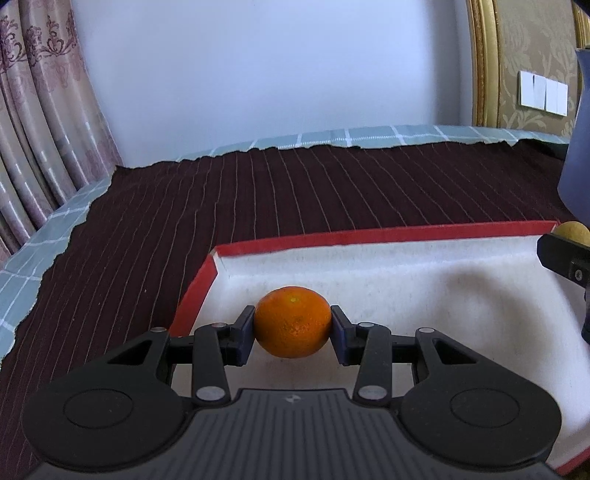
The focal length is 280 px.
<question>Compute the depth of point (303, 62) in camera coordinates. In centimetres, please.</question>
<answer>61.4 cm</answer>
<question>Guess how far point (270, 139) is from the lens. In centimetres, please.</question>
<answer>51.3 cm</answer>
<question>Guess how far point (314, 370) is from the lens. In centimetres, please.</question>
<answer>16.2 cm</answer>
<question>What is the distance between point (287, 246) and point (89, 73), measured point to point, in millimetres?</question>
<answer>1118 mm</answer>
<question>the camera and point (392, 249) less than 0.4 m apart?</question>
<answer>yes</answer>
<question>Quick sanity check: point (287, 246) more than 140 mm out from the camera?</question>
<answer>yes</answer>
